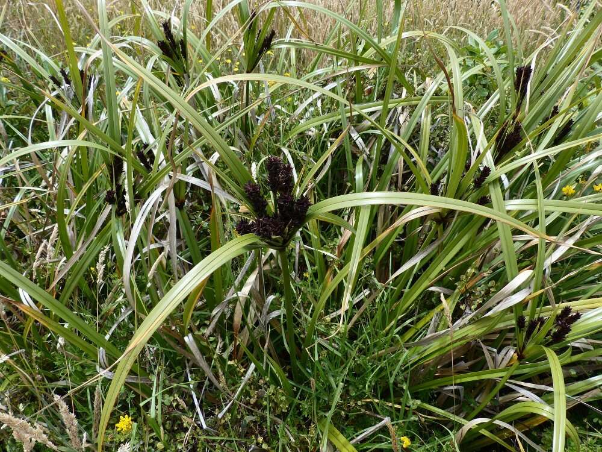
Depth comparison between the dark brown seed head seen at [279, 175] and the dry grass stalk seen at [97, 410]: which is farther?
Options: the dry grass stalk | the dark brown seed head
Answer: the dry grass stalk
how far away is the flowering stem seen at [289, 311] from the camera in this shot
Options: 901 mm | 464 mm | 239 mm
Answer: 901 mm
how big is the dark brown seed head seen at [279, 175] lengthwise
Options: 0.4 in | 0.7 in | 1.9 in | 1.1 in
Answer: 1.9 in
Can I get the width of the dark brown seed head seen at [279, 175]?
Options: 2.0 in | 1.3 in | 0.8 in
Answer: 1.3 in
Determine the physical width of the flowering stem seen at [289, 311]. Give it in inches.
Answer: 0.3 in.
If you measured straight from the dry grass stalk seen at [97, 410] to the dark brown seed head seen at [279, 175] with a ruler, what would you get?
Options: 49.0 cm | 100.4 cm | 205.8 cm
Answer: 49.0 cm
